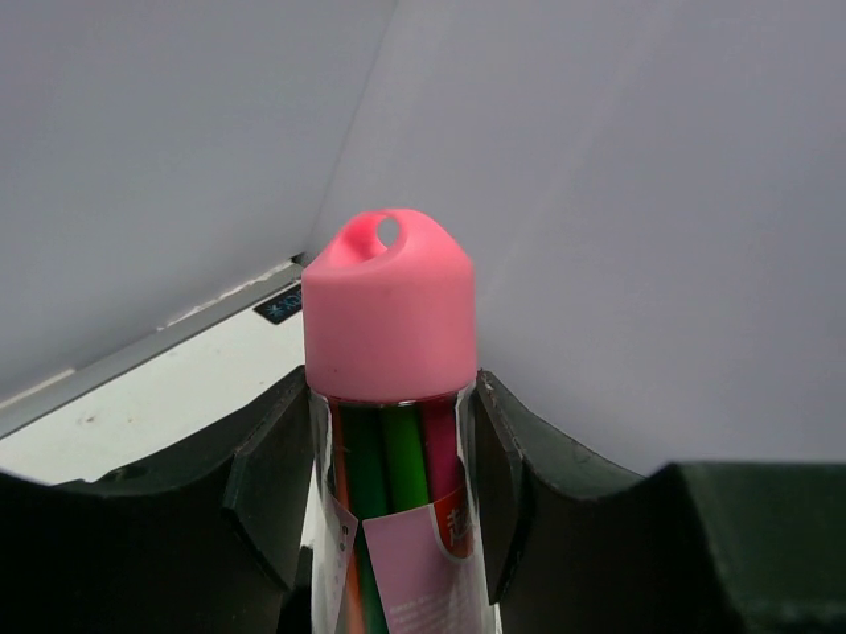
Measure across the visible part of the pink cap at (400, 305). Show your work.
Physical size ~ 4.1 cm
Edge pixels: (303, 308), (473, 303)
Apparent size = sqrt((473 - 303)**2 + (308 - 303)**2) = 170 px
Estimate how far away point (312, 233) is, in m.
0.711
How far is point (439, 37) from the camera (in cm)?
55.5
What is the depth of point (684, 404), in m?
0.599
